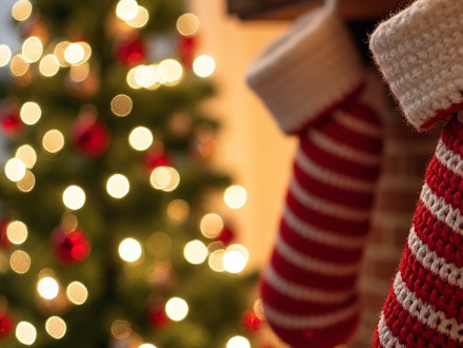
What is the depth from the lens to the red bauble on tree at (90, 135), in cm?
272.1
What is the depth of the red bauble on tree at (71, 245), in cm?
264.6
